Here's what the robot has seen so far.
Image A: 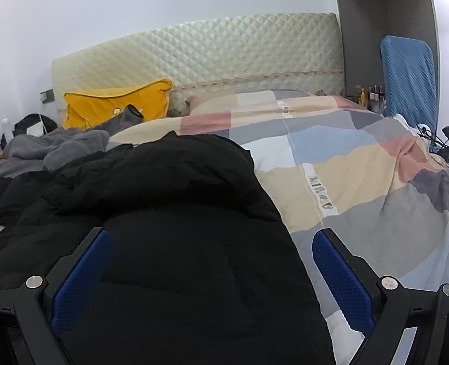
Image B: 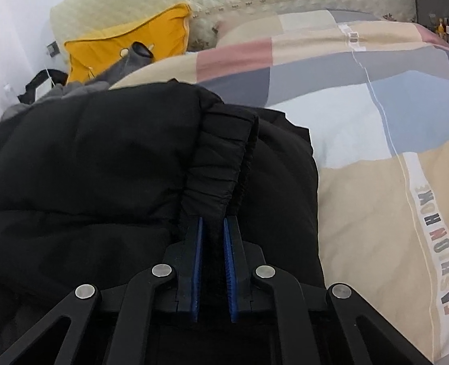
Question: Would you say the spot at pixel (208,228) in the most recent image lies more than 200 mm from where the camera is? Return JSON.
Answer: {"answer": false}

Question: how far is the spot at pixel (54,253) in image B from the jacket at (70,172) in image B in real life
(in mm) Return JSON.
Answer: {"answer_mm": 48}

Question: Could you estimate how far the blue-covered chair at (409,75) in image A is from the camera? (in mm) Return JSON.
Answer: {"answer_mm": 803}

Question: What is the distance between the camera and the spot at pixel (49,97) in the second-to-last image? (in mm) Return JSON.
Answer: {"answer_mm": 1321}

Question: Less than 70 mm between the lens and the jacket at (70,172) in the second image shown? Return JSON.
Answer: {"answer": false}

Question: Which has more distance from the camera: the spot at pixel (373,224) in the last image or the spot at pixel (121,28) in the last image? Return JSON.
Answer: {"answer": "spot at pixel (121,28) in the last image"}

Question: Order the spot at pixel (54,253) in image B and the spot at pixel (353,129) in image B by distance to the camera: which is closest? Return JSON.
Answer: {"answer": "spot at pixel (54,253) in image B"}

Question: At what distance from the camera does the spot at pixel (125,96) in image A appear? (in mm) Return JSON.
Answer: {"answer_mm": 1122}

